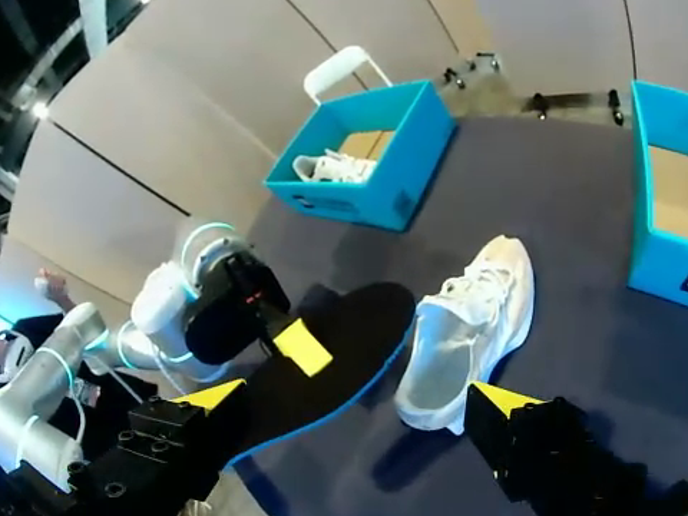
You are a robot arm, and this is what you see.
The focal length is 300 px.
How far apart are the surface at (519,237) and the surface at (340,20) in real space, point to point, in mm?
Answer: My estimate is 1939 millimetres.
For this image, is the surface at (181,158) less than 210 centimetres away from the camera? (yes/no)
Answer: yes
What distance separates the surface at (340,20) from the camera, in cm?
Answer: It's about 154.8 centimetres away.
